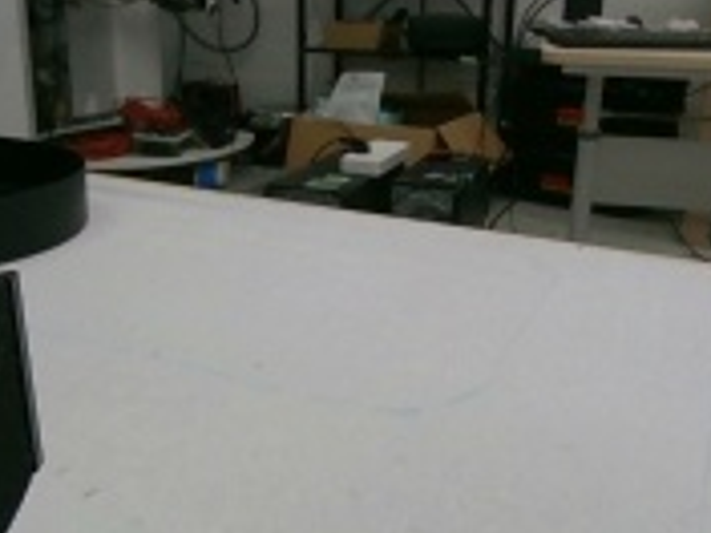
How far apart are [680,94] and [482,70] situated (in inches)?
25.30

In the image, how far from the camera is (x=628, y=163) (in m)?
1.883

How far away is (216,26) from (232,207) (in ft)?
9.978

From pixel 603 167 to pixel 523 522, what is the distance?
175.9 cm

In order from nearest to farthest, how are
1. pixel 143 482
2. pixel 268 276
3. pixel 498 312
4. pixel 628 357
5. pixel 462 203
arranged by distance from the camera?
pixel 143 482
pixel 628 357
pixel 498 312
pixel 268 276
pixel 462 203

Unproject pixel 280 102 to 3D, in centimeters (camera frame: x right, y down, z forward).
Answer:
(-29.5, -63.6, 342.2)

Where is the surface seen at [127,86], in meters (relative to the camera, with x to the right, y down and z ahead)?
(-0.750, -0.588, 2.857)

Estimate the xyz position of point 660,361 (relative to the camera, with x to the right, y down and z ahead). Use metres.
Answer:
(0.110, 0.034, 0.320)

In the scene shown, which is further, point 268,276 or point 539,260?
point 539,260

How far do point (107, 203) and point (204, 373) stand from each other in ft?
0.765

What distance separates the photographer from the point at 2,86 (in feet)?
7.194

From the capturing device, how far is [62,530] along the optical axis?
21.8cm

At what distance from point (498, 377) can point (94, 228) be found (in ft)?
0.829

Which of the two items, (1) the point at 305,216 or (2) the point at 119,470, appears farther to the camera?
(1) the point at 305,216

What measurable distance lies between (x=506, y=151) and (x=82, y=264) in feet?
8.555

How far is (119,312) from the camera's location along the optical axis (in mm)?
352

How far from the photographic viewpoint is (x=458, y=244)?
0.446 meters

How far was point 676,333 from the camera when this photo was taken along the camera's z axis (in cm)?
34.4

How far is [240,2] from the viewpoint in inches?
130.57

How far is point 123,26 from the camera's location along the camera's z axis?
2788 millimetres

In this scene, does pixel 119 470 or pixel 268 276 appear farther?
pixel 268 276

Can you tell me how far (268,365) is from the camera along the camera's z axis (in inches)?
12.22

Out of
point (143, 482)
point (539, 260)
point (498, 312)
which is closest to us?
point (143, 482)
